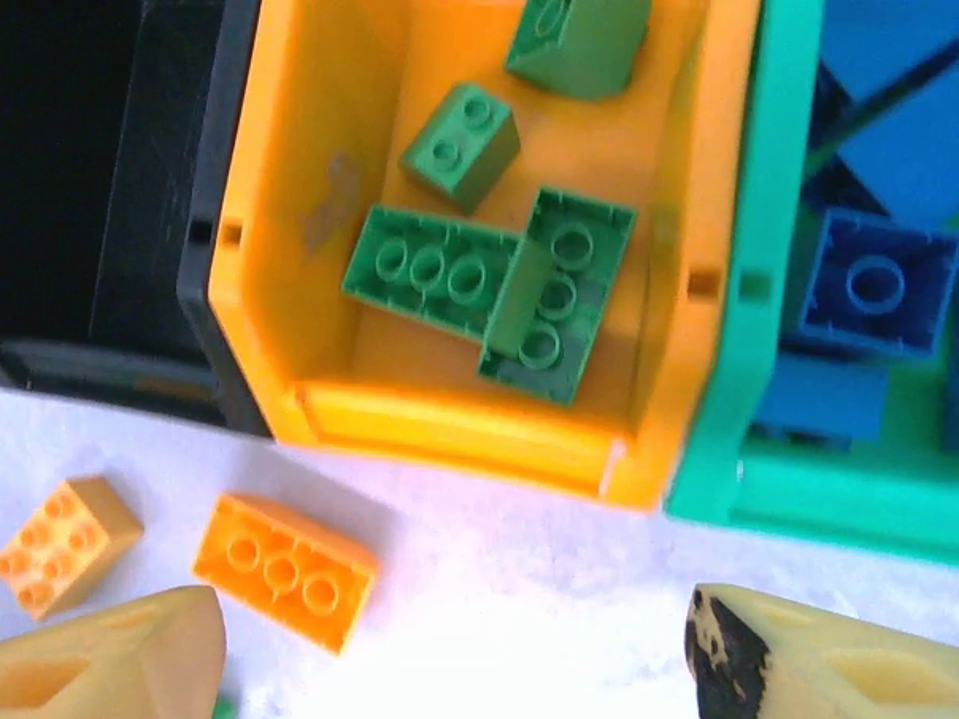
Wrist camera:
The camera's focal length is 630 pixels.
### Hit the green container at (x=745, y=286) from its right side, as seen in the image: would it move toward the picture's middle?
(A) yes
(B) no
A

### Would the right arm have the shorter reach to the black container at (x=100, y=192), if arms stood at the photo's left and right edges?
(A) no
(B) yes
A

